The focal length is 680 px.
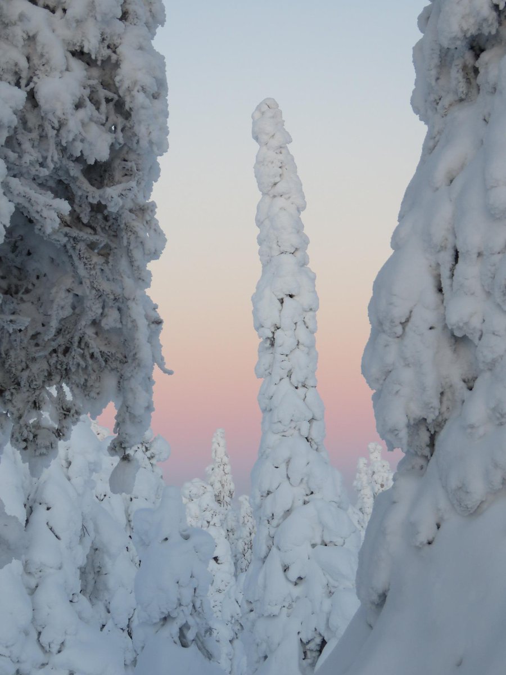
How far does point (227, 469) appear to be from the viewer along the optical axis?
1535 inches

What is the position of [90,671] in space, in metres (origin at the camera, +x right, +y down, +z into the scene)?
(-2.88, 5.91, 12.12)

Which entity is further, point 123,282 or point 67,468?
point 67,468

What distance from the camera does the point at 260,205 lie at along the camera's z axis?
50.8ft

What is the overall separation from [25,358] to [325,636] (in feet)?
30.6

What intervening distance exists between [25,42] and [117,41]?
0.58m

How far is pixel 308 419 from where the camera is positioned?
45.8 ft

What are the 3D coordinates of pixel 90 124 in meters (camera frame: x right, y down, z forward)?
(-0.97, -1.27, 4.08)

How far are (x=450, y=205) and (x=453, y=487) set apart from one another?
1.84 m

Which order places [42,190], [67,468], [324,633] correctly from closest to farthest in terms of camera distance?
[42,190] → [324,633] → [67,468]

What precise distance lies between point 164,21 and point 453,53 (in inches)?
81.1

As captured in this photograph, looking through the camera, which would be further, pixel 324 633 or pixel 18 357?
pixel 324 633

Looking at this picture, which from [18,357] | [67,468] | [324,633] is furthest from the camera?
[67,468]

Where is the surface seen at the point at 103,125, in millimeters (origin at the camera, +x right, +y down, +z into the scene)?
(-926, -1312, 4230)

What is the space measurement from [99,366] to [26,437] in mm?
734

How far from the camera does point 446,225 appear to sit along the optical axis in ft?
14.8

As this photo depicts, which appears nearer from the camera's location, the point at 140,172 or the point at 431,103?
the point at 140,172

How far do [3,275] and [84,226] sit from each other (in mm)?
686

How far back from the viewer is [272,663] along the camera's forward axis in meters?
12.2

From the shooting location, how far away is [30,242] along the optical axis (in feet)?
14.5

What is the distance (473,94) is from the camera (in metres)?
4.86

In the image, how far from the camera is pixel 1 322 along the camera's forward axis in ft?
13.7

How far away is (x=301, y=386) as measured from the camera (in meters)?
14.3
